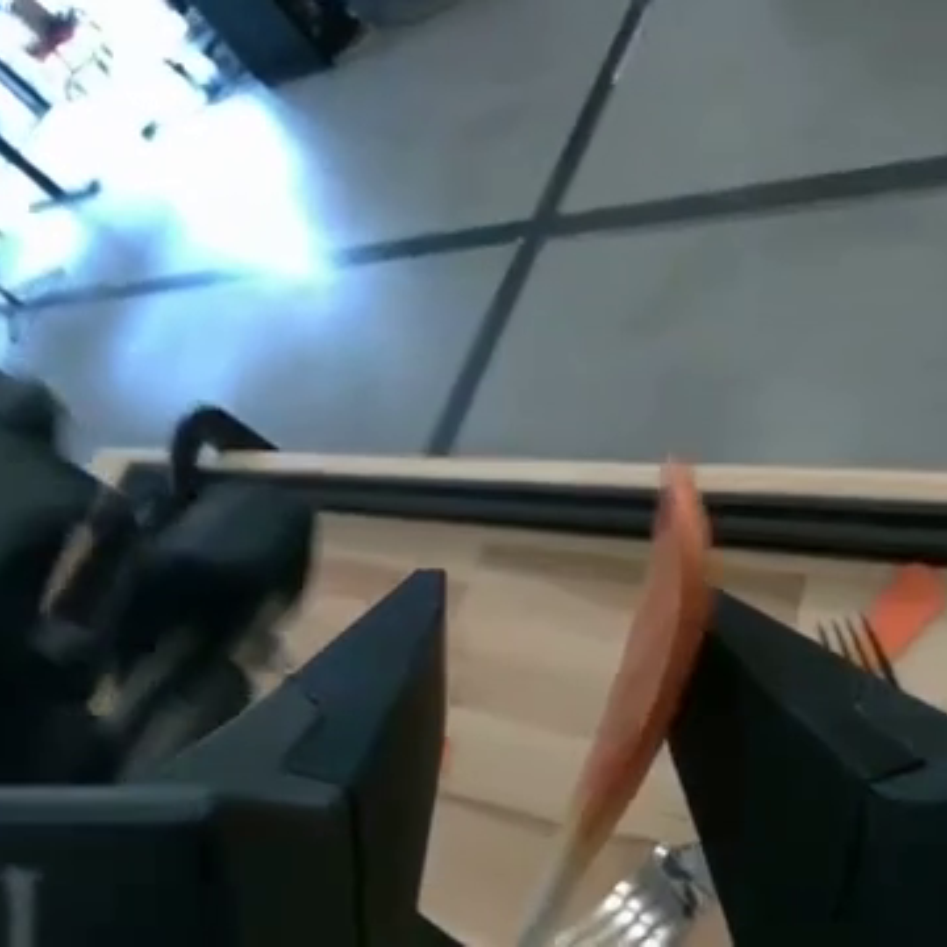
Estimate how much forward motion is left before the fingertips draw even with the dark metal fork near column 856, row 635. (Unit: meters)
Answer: 0.193 meters.
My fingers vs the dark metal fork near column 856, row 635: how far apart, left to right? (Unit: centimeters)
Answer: 13.2 centimeters to the right.
